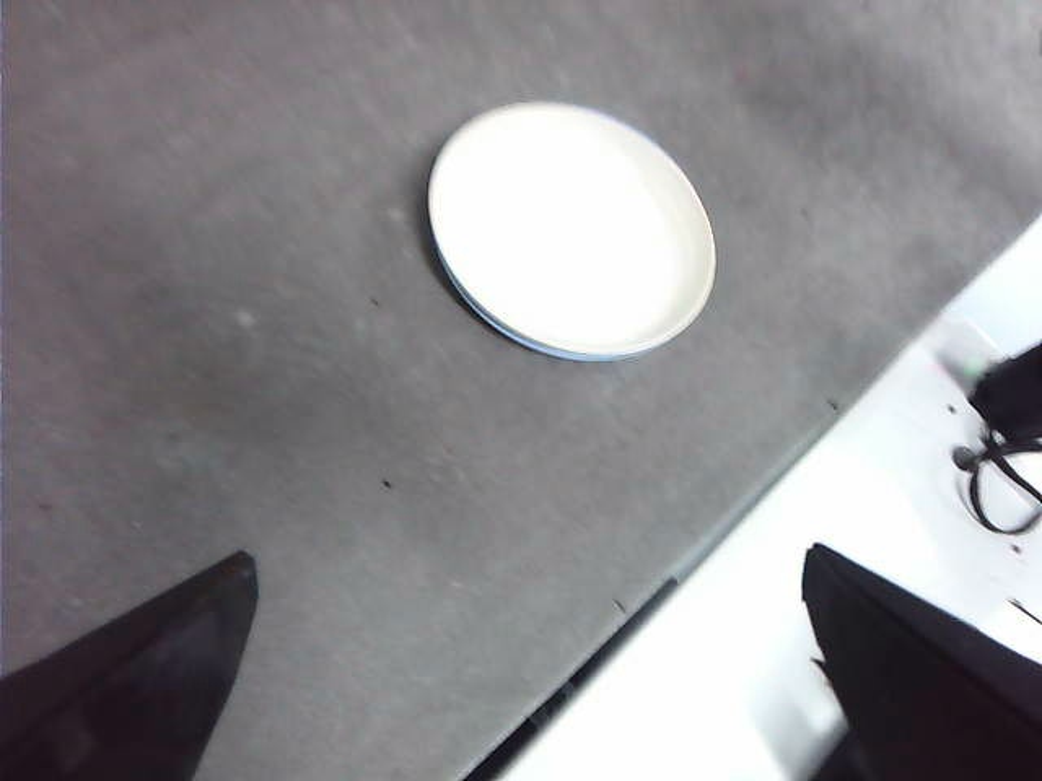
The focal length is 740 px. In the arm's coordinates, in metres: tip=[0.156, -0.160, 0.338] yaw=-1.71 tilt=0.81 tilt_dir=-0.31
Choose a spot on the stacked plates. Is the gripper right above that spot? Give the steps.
Stacked plates: pixel (570, 228)
Where the gripper would land: (435, 688)
Gap right in the picture ≈ 0.080 m
Gap up in the picture ≈ 0.304 m
Picture right, in the arm's axes = (cos(yaw), sin(yaw)) = (cos(-1.71), sin(-1.71)) = (-0.139, -0.990)
Picture up, in the arm's axes = (-sin(yaw), cos(yaw)) = (0.990, -0.139)
Move = gap right × picture right + gap up × picture up = 0.080 × (-0.139, -0.990) + 0.304 × (0.990, -0.139) = (0.290, -0.121) m
Target = tip + move = (0.156, -0.160) + (0.290, -0.121) = (0.446, -0.281) m
Distance to move = √(0.290² + (-0.121)²) = 0.314 m
Lined up (within 0.02 m)? 0.314 ≥ 0.02, so no
